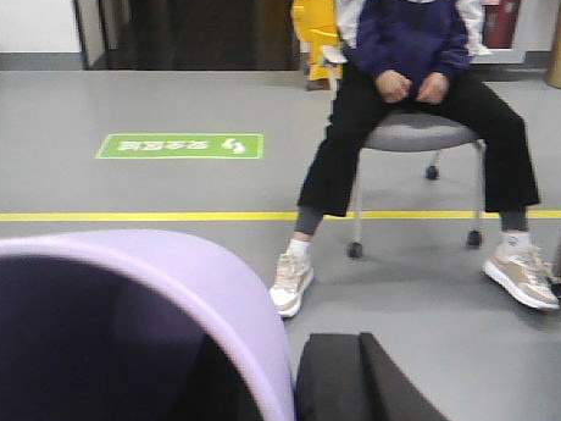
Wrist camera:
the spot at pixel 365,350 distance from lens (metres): 0.10
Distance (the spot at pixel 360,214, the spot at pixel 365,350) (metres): 1.96
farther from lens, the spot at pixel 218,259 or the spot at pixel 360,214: spot at pixel 360,214
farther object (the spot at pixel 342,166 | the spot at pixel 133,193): spot at pixel 133,193
